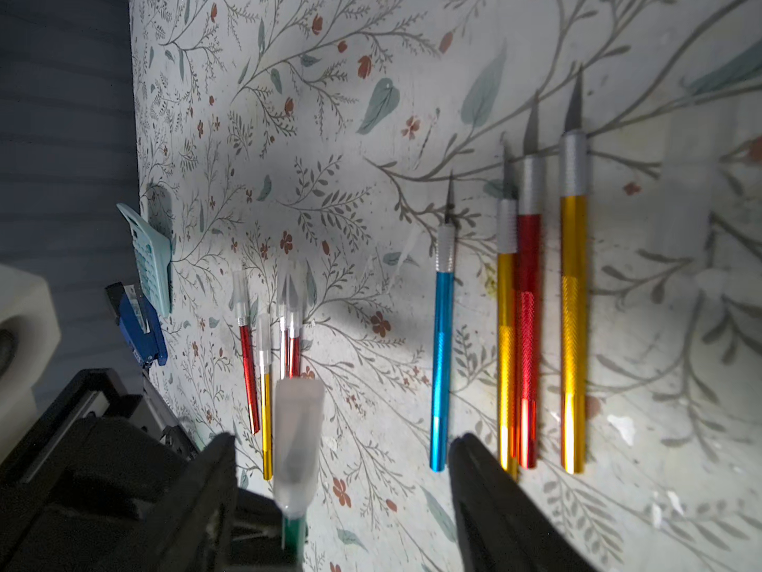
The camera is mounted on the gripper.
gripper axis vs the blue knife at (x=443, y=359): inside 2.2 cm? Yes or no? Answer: no
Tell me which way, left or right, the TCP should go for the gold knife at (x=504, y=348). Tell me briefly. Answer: Should be right.
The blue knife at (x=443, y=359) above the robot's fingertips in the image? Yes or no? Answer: Yes.
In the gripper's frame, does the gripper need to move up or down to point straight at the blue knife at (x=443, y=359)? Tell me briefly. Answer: You'd move down.
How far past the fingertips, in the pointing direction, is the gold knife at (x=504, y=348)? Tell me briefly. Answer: Close to 4.9 cm.
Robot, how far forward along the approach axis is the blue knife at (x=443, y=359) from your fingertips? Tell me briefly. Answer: Roughly 6.5 cm ahead of the tips.
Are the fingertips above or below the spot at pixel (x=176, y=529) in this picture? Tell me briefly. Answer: In the picture, the fingertips are above the spot at pixel (x=176, y=529).
